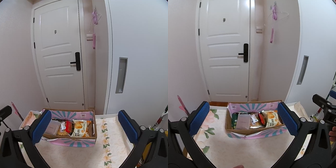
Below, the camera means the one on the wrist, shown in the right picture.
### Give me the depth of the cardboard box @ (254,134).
~29.0 centimeters

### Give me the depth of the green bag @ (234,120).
~41.0 centimeters

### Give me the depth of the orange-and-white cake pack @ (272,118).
~39.7 centimeters

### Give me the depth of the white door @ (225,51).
~103.8 centimeters

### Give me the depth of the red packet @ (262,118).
~39.3 centimeters

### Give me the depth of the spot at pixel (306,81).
~48.7 centimeters

